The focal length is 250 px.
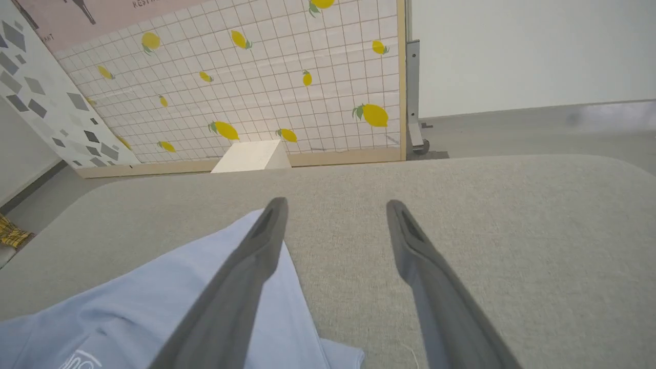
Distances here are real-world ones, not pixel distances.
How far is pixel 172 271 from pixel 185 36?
796 mm

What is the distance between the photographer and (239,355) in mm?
64

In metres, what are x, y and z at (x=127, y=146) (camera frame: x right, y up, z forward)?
(-0.974, 0.175, 1.194)

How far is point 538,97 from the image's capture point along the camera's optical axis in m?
0.909

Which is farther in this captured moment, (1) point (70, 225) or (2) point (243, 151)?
(2) point (243, 151)

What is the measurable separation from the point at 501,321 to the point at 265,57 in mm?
857

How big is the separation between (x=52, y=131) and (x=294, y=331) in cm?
173.4

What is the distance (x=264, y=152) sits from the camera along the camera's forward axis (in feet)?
3.115

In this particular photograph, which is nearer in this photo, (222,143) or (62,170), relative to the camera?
(222,143)

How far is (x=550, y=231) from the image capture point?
25.9 centimetres

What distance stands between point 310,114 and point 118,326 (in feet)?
2.534

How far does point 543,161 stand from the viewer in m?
0.344

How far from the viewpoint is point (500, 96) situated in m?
0.931

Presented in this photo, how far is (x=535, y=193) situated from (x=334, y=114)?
68.0 cm

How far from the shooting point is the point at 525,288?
0.729ft

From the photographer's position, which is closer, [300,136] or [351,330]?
[351,330]

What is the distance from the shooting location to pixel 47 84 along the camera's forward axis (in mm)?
1005

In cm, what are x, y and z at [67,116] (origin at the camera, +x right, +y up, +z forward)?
(-121.0, 30.8, 111.4)

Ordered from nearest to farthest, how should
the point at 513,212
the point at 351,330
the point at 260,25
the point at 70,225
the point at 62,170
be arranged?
the point at 351,330
the point at 513,212
the point at 70,225
the point at 260,25
the point at 62,170

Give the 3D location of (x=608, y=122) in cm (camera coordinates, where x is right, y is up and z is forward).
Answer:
(100.3, 21.7, 86.4)

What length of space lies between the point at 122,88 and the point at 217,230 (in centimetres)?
99.5

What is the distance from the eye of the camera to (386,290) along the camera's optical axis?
0.245m

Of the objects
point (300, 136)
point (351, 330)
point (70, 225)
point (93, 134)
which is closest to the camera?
point (351, 330)
